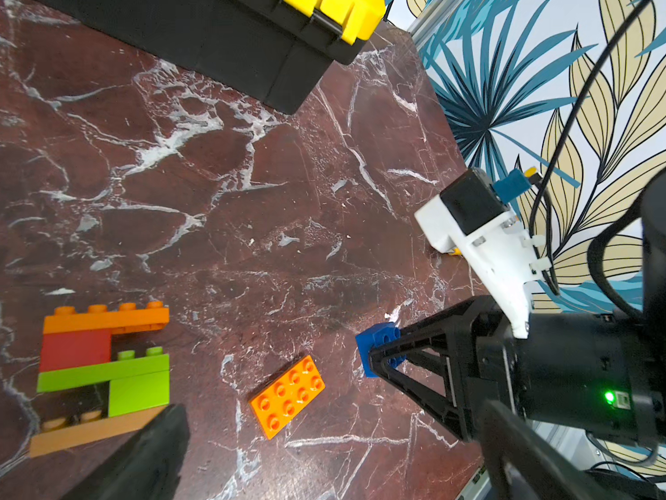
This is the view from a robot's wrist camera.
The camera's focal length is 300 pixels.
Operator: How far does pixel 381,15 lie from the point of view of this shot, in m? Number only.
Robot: 0.261
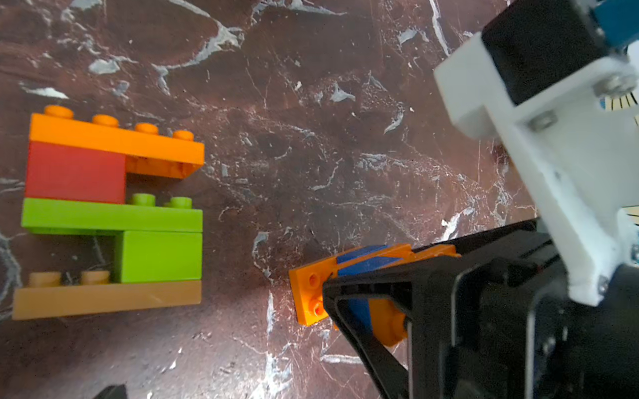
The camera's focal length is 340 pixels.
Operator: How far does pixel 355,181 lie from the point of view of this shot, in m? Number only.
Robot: 0.255
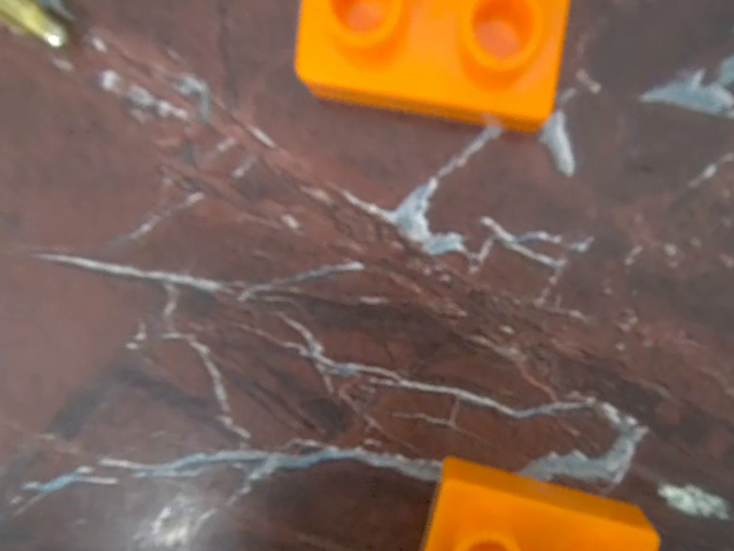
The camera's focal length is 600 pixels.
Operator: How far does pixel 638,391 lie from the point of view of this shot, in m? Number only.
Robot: 0.083
